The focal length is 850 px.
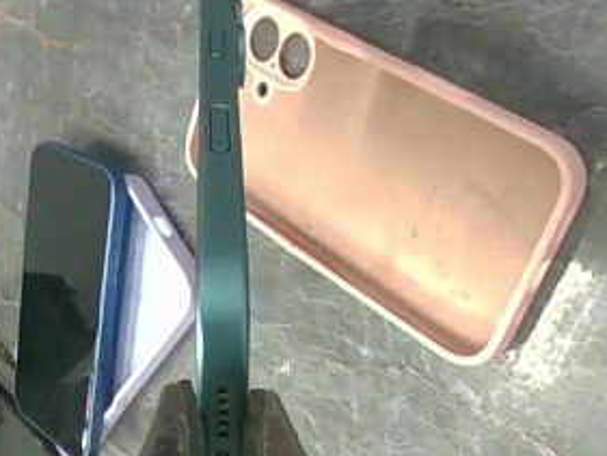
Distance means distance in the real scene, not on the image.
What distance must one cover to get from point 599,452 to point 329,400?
103 mm

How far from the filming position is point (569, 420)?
0.834ft

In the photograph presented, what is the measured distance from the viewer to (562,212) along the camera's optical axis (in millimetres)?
245

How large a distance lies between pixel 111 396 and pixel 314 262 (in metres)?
0.147

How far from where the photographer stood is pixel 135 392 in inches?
15.33

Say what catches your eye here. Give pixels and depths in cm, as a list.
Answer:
- phone [223, 204]: 13.2 cm
- case [407, 195]: 28.5 cm

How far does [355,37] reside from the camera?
29.3 cm

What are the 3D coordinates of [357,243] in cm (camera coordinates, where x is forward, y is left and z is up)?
(30.1, -1.9, -0.6)

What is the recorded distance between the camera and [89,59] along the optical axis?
0.397m

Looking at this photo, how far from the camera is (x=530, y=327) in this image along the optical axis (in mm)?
260

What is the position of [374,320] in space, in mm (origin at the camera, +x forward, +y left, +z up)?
(300, -25, -33)

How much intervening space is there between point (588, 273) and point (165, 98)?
0.640 feet

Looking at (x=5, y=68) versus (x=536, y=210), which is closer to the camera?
(x=536, y=210)

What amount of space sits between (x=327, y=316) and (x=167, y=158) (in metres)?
0.106

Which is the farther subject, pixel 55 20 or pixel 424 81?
pixel 55 20

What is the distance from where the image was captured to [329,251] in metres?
0.309

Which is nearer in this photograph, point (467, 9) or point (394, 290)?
point (467, 9)

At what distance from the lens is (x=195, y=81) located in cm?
35.0
